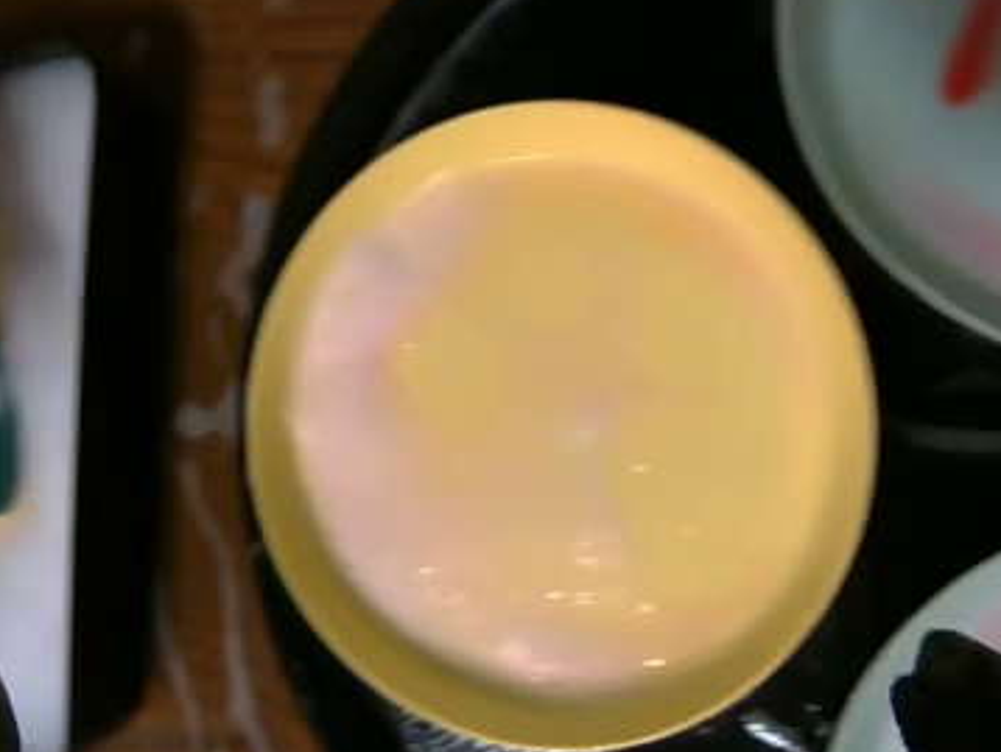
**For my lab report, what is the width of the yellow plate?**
About 7.3 inches

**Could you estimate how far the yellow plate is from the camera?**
About 10.1 inches

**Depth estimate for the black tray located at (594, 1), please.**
About 10.5 inches

